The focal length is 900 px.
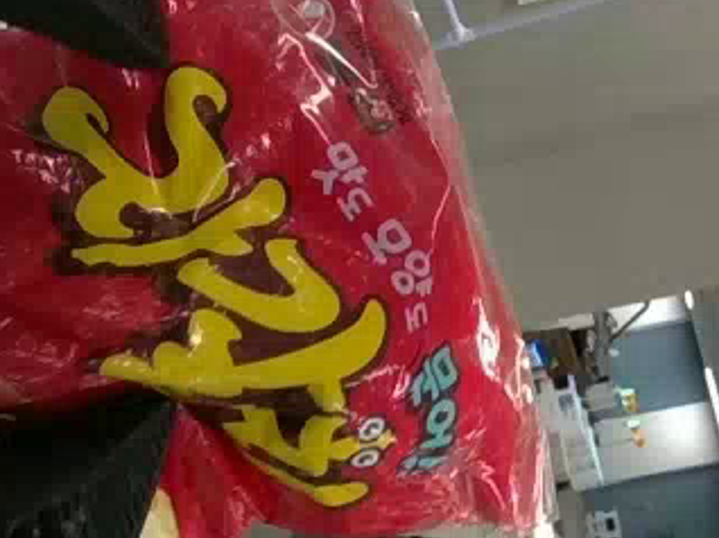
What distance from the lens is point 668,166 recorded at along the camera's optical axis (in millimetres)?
1512

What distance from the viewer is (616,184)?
1557 mm

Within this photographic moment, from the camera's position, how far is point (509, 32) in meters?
1.530

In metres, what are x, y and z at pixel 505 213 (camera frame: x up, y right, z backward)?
(0.102, 0.269, -1.621)

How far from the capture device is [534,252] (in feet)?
5.822

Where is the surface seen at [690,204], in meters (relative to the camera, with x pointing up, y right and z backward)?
(0.124, 0.637, -1.647)

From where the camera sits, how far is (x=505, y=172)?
1496 mm

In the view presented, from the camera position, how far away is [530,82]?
1.485m

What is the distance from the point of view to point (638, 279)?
6.339 feet

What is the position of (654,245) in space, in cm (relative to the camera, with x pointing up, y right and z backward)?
(4.8, 61.1, -178.5)

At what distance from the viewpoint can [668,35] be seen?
143.0cm

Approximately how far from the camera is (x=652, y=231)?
5.681 feet
